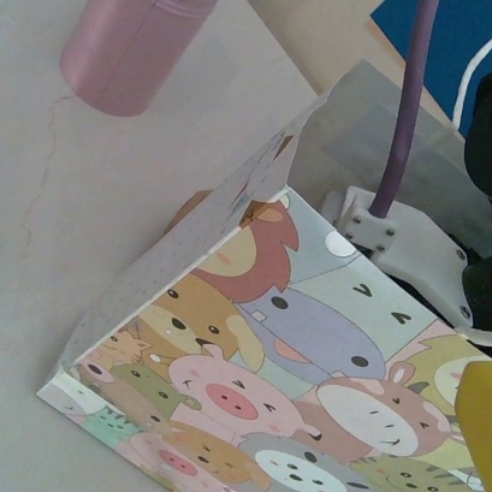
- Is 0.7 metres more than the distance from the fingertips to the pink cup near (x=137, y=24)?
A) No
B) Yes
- B
